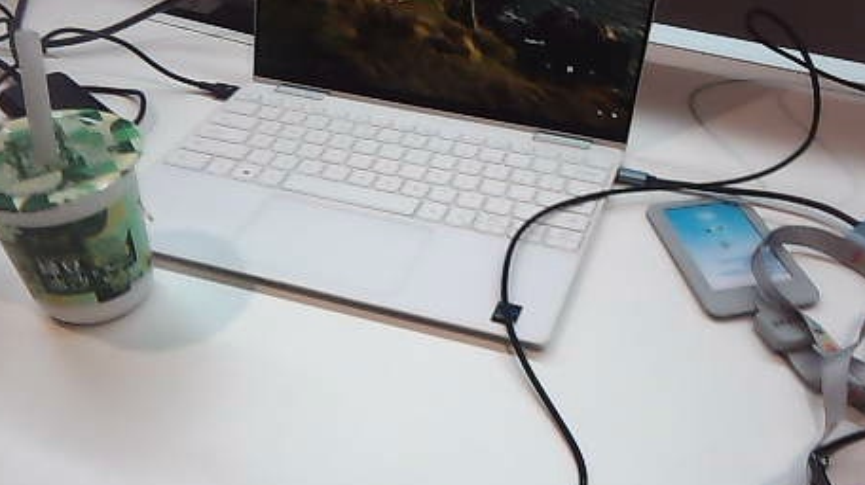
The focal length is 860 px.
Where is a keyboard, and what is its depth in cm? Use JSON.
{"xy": [418, 167], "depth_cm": 59.0}
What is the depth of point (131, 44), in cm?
74.3
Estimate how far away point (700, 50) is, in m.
0.740
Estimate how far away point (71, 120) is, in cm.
46.3
